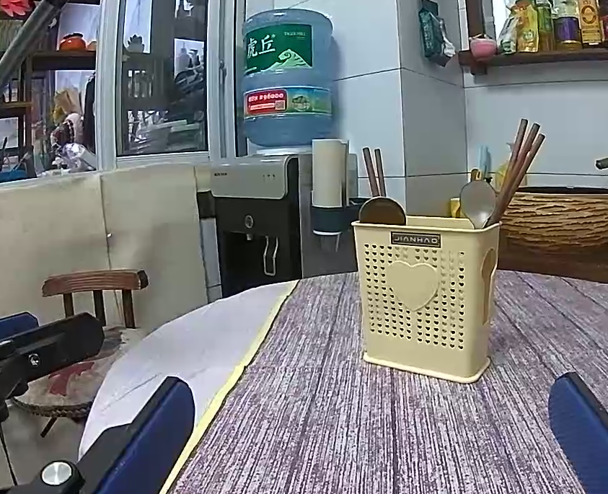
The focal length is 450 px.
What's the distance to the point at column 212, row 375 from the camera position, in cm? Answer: 46.1
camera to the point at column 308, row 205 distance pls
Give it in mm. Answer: 1104
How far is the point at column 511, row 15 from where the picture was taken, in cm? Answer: 113.7
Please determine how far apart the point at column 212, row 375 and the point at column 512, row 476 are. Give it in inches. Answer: 12.6
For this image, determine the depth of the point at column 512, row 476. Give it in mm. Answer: 253
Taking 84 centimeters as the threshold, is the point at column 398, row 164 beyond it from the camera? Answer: yep
